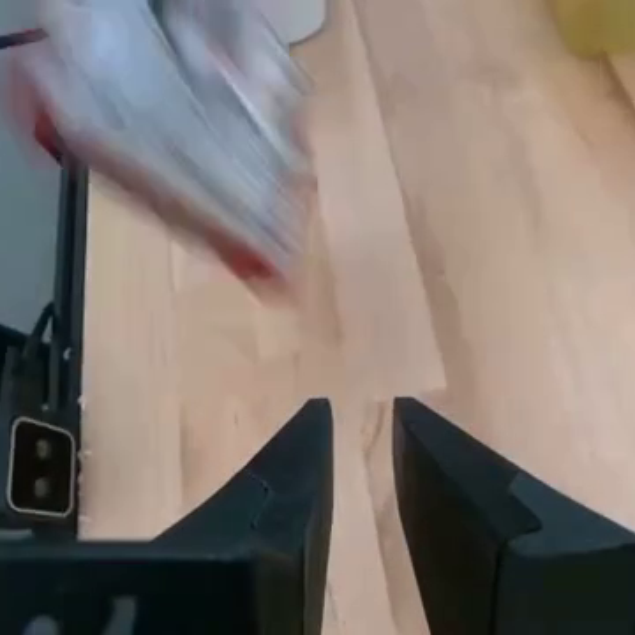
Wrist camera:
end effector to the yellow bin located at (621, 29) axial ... 259 mm.
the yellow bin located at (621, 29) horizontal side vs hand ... Right.
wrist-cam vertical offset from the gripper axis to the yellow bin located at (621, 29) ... Up: 97 mm.
